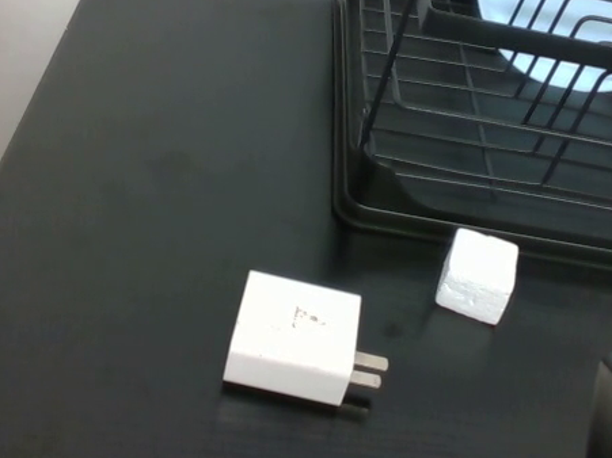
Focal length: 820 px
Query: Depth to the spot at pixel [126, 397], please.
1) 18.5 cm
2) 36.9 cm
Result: 2
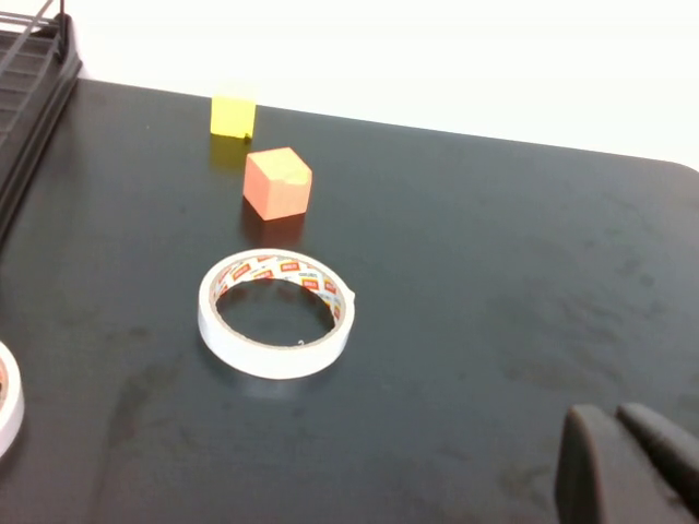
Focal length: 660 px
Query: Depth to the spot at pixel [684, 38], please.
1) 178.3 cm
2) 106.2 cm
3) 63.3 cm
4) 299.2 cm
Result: 3
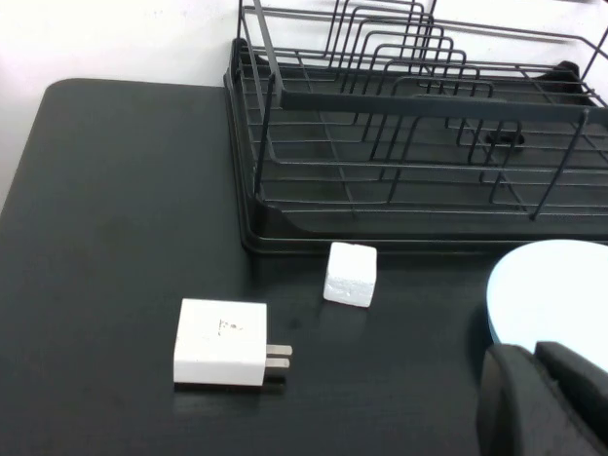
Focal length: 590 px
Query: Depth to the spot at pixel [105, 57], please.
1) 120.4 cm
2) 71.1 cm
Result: 2
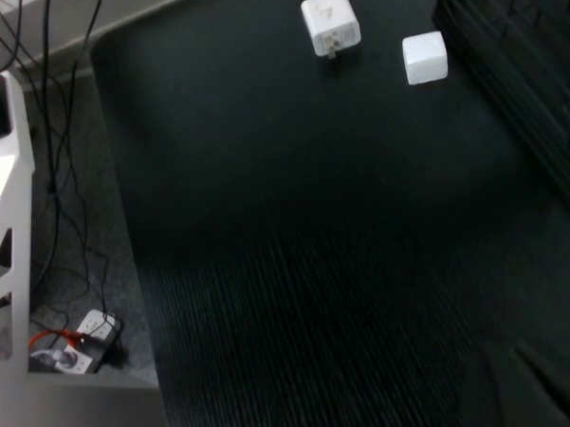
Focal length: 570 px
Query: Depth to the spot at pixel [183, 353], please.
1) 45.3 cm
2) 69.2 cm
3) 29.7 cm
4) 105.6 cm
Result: 1
